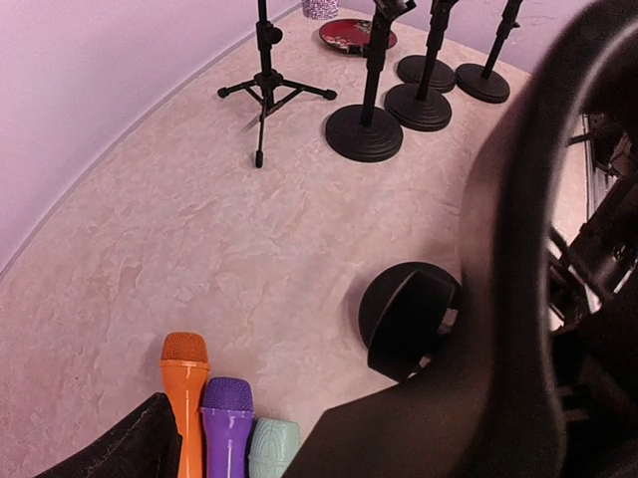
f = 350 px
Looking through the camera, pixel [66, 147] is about 42.1 centimetres away.
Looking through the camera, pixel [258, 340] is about 34.3 centimetres away.
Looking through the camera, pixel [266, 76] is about 44.3 centimetres away.
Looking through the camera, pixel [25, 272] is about 36.7 centimetres away.
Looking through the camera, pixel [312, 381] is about 32.3 centimetres away.
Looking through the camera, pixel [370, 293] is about 36.6 centimetres away.
